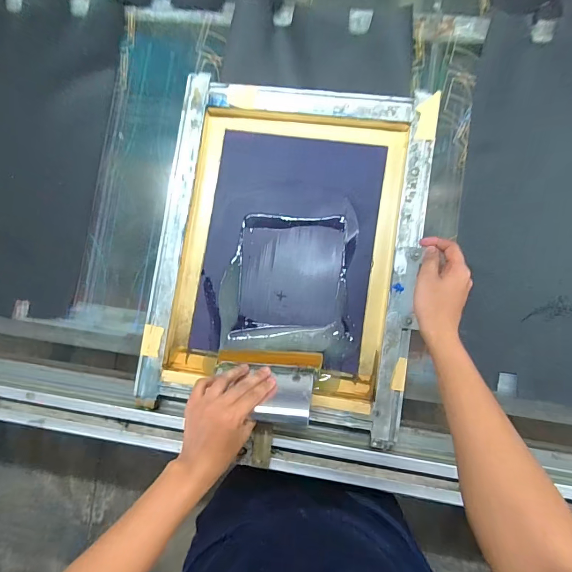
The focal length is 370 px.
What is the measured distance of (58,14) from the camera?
663 mm

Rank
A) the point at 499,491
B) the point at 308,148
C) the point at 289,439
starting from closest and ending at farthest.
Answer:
the point at 499,491 → the point at 289,439 → the point at 308,148

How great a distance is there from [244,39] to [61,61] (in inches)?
13.09

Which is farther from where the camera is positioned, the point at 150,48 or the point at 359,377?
the point at 150,48

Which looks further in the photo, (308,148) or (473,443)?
(308,148)

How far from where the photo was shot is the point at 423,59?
606 mm

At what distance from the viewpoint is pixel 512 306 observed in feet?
1.891

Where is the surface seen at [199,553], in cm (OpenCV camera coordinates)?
(-11.1, 34.3, 47.5)

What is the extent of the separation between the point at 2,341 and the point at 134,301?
1424mm

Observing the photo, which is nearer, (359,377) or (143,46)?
(359,377)

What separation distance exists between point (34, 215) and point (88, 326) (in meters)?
0.244

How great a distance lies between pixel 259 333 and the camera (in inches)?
22.88

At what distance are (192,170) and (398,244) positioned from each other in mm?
344

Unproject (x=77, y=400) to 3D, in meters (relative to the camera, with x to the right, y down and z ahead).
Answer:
(-0.341, 0.187, 0.605)

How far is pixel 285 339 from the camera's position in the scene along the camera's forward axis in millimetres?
574

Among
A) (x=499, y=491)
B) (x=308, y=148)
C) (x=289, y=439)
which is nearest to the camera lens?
(x=499, y=491)

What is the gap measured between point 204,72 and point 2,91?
0.387 meters

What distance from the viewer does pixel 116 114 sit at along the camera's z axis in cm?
64.0

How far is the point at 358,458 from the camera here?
52.4cm

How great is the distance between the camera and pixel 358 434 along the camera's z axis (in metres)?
0.547

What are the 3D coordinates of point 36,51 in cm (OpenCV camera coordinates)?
(-44.9, -42.2, 66.5)

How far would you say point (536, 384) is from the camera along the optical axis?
0.540 metres

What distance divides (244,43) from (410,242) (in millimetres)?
440
